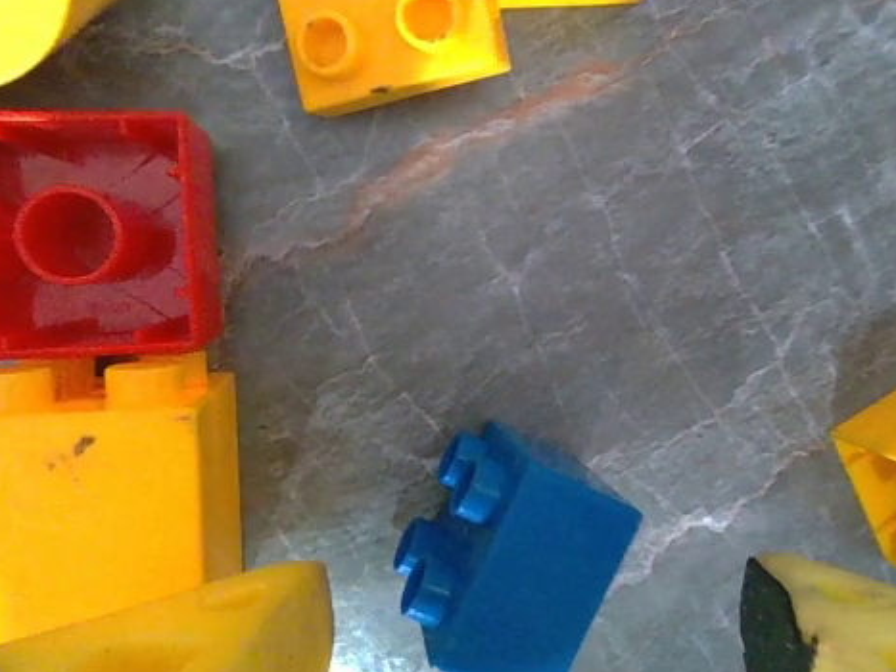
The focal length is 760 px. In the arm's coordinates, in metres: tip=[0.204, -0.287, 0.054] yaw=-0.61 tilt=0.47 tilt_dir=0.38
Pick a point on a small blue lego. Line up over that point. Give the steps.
Small blue lego: at (513, 569)
Going straight down, the gripper lands at: (511, 564)
Error right in the image: about 0.001 m
Error up in the image: about -0.001 m
Image right, in the arm's axes = (cos(yaw), sin(yaw)) = (cos(-0.61), sin(-0.61)) = (0.820, -0.573)
Image up, in the arm's axes = (-sin(yaw), cos(yaw)) = (0.573, 0.820)
Move = error right * image right + error up * image up = 0.001 * (0.820, -0.573) + (-0.001) * (0.573, 0.820) = (0.000, -0.001) m
New position = tip + move = (0.204, -0.287) + (0.000, -0.001) = (0.204, -0.288) m
Length of the move = sqrt(0.000^2 + (-0.001)^2) = 0.001 m
Lined up before the move (within 0.02 m)? 0.001 < 0.02, so yes
